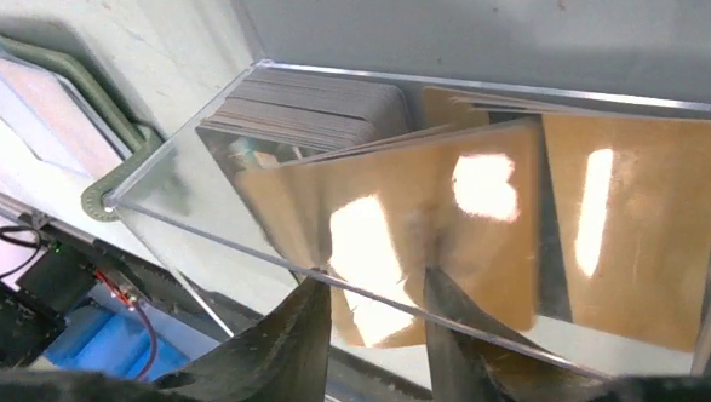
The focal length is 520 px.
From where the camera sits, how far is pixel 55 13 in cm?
21.6

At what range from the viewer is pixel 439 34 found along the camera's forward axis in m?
0.121

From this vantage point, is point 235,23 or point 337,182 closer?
point 337,182

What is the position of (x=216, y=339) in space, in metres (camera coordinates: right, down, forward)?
(-0.152, 0.152, 0.570)

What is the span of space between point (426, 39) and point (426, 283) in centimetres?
5.8

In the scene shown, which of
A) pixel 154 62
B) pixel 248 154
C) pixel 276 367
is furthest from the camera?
pixel 154 62

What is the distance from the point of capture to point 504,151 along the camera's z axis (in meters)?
0.113

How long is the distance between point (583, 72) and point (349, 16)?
0.058m

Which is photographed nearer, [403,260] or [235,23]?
[403,260]

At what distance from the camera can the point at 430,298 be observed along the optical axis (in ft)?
0.381

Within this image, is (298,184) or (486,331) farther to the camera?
(298,184)

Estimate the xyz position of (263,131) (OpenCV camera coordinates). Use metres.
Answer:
(-0.024, -0.018, 0.138)

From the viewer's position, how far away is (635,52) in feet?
0.325

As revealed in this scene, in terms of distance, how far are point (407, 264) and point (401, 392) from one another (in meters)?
0.266

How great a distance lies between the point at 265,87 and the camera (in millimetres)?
152

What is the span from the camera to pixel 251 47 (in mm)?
163

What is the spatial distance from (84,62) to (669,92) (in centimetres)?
22.9

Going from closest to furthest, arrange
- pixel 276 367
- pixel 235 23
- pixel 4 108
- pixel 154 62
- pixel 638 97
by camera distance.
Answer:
1. pixel 276 367
2. pixel 638 97
3. pixel 235 23
4. pixel 154 62
5. pixel 4 108

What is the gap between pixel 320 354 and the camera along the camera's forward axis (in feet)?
0.415

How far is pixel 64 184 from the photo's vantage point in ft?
1.381

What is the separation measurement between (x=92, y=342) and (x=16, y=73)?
655mm

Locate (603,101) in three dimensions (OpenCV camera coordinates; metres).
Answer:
(0.053, -0.021, 0.109)

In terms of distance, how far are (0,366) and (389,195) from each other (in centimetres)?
52.9
